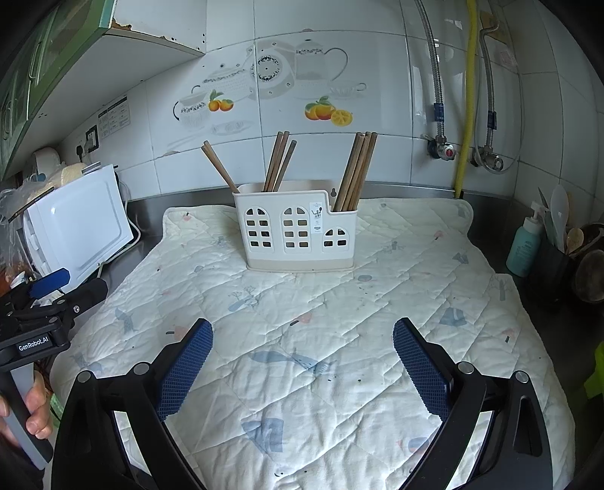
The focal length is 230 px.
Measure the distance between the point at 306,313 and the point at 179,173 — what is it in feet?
1.63

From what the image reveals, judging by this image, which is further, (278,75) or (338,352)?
(278,75)

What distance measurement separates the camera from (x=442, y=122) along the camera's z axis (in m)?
0.35

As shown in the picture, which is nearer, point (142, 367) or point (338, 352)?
point (142, 367)

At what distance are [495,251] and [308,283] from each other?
0.46m

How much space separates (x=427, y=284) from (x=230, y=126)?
51.8 centimetres

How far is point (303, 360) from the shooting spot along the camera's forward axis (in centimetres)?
24.8

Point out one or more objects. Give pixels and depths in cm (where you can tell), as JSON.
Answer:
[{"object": "mat", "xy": [339, 320], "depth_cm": 29.7}, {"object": "teal bottle", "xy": [526, 243]}]

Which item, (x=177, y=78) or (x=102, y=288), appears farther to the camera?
(x=177, y=78)

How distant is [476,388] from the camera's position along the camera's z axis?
0.169 feet

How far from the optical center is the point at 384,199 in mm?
465

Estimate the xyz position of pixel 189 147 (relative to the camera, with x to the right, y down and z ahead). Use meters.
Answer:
(-0.281, -0.274, 0.490)

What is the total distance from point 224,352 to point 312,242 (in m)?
0.21

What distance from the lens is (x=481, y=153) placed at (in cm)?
36.4

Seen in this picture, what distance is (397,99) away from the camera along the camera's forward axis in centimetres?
37.4

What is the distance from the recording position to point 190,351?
0.08 metres

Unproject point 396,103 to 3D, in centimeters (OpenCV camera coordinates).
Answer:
(20.1, -32.3, 37.9)

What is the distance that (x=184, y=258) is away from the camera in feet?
1.52
